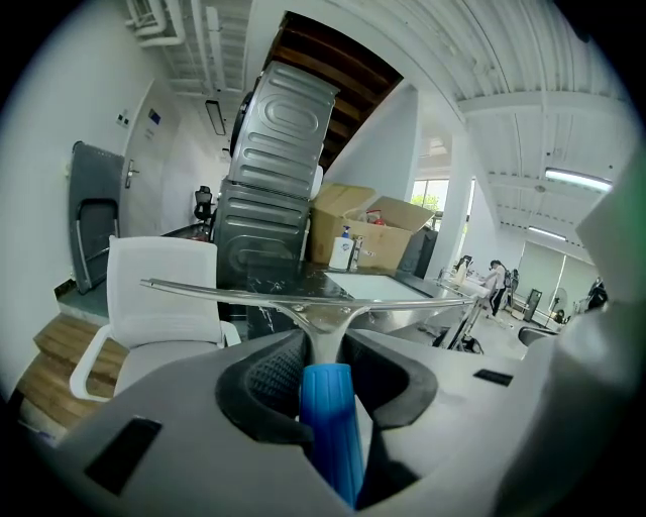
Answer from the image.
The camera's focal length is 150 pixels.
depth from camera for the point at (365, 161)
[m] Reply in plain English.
The depth is 1.71 m.
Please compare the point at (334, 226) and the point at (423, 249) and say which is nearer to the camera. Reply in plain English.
I'd say the point at (334, 226).
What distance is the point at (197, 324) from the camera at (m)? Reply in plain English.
0.51 m.
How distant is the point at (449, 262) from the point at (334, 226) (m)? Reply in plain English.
Approximately 1.63 m.
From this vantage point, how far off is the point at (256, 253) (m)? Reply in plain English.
Estimated at 0.87 m.
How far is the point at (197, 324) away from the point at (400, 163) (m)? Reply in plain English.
I'd say 1.92 m.
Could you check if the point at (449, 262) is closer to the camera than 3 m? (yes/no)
Yes
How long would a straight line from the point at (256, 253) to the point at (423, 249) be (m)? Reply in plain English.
Roughly 1.91 m in a straight line.
